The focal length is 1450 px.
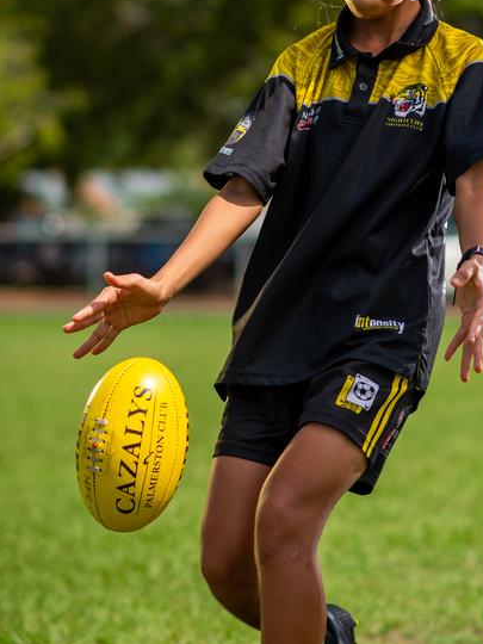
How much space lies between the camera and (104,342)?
3.63 m

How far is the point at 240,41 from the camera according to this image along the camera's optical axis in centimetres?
3572

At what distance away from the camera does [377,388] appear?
3.44 meters

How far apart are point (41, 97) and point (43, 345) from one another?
56.7 feet

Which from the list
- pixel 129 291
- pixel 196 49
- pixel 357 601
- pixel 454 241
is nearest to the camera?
pixel 129 291

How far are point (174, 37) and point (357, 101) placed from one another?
114ft

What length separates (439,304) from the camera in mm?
3632

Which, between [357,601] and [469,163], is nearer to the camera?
[469,163]

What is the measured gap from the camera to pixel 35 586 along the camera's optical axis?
6.19 m

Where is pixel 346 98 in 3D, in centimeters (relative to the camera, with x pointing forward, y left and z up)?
(359, -26, 55)

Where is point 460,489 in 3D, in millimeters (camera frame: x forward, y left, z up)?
(8385, -1267, -968)

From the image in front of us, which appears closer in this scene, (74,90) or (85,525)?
(85,525)

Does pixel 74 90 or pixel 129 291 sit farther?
pixel 74 90

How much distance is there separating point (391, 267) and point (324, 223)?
0.63 feet

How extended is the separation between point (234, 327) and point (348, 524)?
3922 millimetres

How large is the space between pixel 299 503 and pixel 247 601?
48cm

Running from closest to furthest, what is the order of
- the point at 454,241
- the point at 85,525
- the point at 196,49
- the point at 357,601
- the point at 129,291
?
the point at 129,291, the point at 357,601, the point at 85,525, the point at 454,241, the point at 196,49

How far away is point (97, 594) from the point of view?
600 cm

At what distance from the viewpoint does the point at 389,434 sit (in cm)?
351

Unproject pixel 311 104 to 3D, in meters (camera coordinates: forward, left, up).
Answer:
(3.63, -0.18, 0.55)

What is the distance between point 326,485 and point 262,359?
1.22ft

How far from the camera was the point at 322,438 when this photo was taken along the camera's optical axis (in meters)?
3.38

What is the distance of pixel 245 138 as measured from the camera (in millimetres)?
3654
